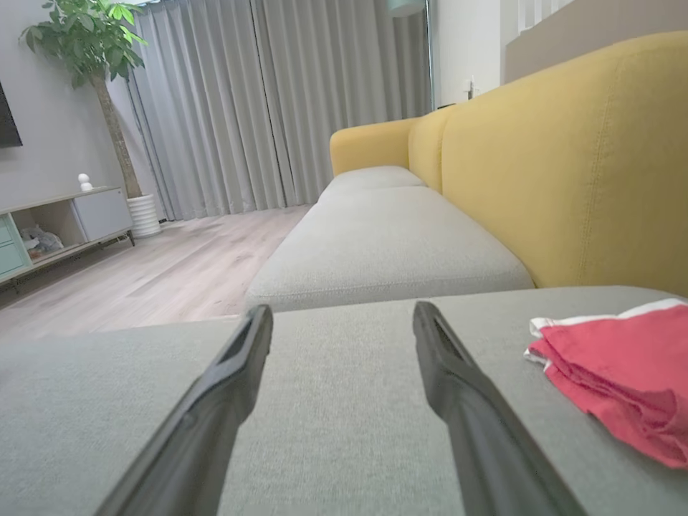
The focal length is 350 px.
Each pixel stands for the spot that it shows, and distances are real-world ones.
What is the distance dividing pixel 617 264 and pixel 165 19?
414.8 cm

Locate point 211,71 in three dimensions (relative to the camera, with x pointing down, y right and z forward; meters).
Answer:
(-1.773, -1.267, 3.458)

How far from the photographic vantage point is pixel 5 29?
234.1cm

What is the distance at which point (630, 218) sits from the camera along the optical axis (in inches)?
20.52

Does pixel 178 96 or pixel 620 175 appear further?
pixel 178 96

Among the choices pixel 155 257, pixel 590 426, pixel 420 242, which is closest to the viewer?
pixel 590 426

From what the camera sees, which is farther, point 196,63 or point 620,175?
point 196,63

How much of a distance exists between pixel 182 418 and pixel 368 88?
3.73m

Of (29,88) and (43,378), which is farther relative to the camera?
(29,88)

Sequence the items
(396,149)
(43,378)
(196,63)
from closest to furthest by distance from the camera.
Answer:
(43,378) → (396,149) → (196,63)

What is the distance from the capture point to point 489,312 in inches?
16.39

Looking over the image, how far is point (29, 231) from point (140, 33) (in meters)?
2.27

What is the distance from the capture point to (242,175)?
371.5cm

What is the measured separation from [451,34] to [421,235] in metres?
2.25

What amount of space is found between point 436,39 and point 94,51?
2.67 metres

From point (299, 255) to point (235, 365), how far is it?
27.92 inches

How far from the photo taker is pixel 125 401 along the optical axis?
0.31 metres

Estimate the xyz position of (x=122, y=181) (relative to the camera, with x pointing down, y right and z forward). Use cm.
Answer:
(-70.9, -205.7, 328.6)

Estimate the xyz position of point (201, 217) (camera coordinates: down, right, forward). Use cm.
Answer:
(-43.7, -155.7, 386.1)

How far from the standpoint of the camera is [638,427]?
0.21 meters

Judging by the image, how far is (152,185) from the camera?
373.9 cm

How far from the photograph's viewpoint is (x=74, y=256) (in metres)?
2.81

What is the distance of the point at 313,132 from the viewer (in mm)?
3559
